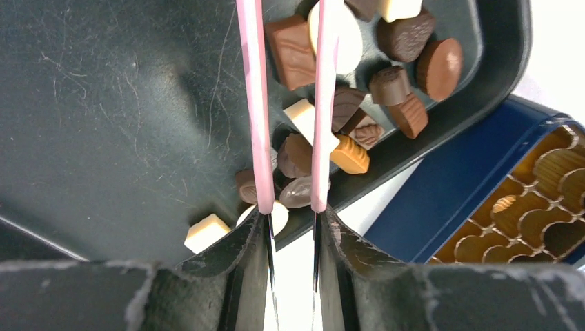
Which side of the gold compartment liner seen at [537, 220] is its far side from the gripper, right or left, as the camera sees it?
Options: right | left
right
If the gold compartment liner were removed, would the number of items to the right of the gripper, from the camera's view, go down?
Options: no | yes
yes
